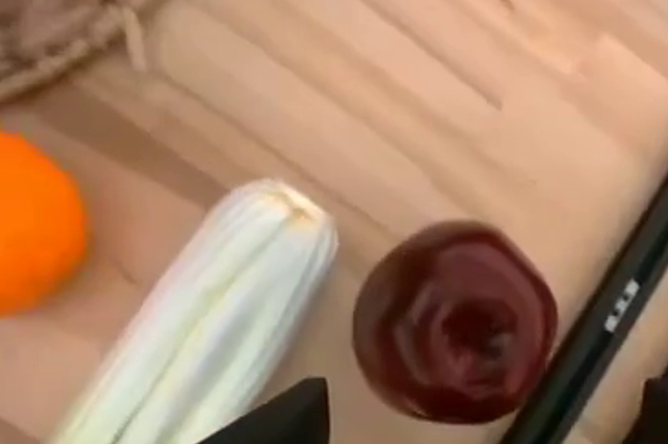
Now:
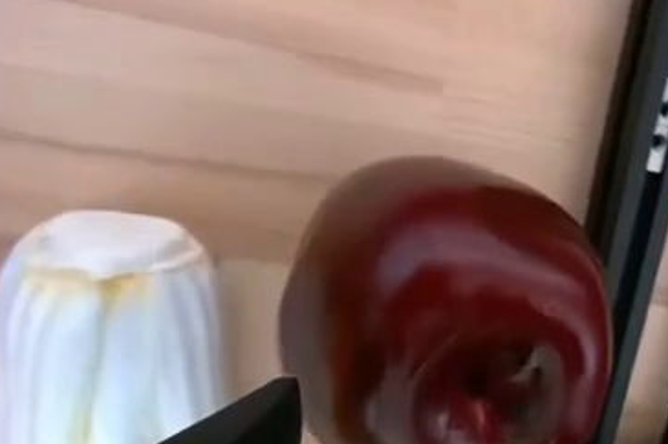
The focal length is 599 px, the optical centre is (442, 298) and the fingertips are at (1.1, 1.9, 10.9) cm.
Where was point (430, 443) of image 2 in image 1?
[430, 362]
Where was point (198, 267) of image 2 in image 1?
[335, 237]
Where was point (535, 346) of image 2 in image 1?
[508, 325]
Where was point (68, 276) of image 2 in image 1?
[281, 197]
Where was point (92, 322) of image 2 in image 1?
[276, 224]
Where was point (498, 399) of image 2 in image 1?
[479, 350]
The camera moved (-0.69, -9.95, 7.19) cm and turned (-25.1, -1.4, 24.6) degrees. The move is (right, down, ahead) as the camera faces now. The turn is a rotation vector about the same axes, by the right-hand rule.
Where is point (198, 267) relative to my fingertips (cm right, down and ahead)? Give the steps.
In image 1: (335, 237)
Lens distortion: small
With the camera's turn undone = (335, 237) rotated by (25.1, 1.4, -24.6) degrees = (258, 8)
Parallax in y = 8 - 267 = -259 px
Pixels from centre = 8 - 298 = -290 px
Depth = (focal length × move down - pixels from centre × move ahead) / parallax = (599 × (-9.95) - (-290) × 7.19) / (-259) = (-5960.05 - (-2085.1)) / (-259) = -3874.95 / (-259) = 15.0 cm
Right of the camera = (x - centre x) × depth / focal length = (198 - 442) × 15.0 / 599 = -6.1 cm
Down from the camera = (y - centre y) × depth / focal length = (267 - 298) × 15.0 / 599 = -0.8 cm
From the fingertips = (right, down, depth) - fingertips = (-6.1, -0.8, 15.0) - (1.1, 1.9, 10.9) = (-7.2, -2.7, 4.1) cm
Between the fingers? no
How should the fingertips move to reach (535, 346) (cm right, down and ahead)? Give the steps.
In image 1: (508, 325)
Lens distortion: small
With the camera's turn undone = (508, 325) rotated by (25.1, 1.4, -24.6) degrees = (475, 20)
Parallax in y = 20 - 346 = -326 px
Pixels from centre = 20 - 298 = -278 px
Depth = (focal length × move down - pixels from centre × move ahead) / parallax = (599 × (-9.95) - (-278) × 7.19) / (-326) = (-5960.05 - (-1998.82)) / (-326) = -3961.23 / (-326) = 12.2 cm
Right of the camera = (x - centre x) × depth / focal length = (535 - 442) × 12.2 / 599 = 1.9 cm
Down from the camera = (y - centre y) × depth / focal length = (346 - 298) × 12.2 / 599 = 1.0 cm
From the fingertips = (right, down, depth) - fingertips = (1.9, 1.0, 12.2) - (1.1, 1.9, 10.9) = (0.8, -0.9, 1.3) cm
Between the fingers? maybe
